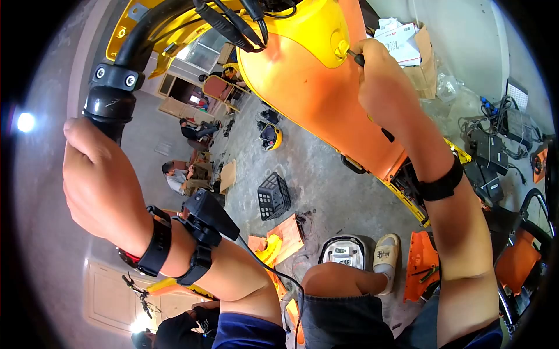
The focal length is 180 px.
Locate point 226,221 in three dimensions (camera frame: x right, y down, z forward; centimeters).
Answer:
(-6.8, 4.5, 19.0)

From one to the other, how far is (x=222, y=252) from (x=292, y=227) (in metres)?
0.946

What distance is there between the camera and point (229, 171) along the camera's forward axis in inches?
86.51

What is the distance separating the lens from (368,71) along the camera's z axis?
169 millimetres

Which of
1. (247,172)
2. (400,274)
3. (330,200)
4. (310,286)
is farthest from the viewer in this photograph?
(247,172)

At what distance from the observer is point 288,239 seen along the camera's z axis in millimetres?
1094

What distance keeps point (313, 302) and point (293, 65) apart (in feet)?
1.418

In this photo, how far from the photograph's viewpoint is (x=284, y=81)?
0.717 ft

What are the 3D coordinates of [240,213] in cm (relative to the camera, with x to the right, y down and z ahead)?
(-47.3, 32.4, 172.6)

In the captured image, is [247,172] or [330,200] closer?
[330,200]

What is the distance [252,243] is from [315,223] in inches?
23.08

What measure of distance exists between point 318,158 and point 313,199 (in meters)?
0.286

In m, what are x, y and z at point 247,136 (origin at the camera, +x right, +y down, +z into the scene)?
(-0.525, -0.571, 2.234)

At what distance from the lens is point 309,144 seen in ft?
4.226

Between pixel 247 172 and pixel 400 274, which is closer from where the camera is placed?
pixel 400 274

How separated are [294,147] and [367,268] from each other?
1.057 m

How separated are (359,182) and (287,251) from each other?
612 millimetres

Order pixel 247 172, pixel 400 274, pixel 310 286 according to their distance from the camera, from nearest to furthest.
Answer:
pixel 310 286
pixel 400 274
pixel 247 172

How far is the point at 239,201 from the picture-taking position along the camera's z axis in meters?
1.792

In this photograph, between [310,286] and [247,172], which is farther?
[247,172]

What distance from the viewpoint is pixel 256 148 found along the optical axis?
1905mm

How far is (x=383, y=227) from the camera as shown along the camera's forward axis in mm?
735

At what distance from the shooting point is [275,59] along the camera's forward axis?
7.37 inches
